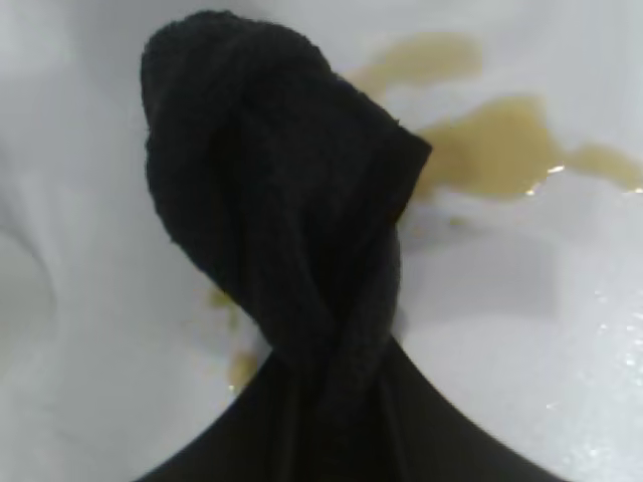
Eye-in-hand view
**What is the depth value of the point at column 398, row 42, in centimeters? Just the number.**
14.5

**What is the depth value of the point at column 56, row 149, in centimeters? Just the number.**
16.6

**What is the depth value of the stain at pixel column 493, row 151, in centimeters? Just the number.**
14.4

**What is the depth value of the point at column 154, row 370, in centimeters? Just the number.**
16.9

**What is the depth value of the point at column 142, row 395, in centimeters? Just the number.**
17.1

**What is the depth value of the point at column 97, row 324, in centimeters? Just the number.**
17.1

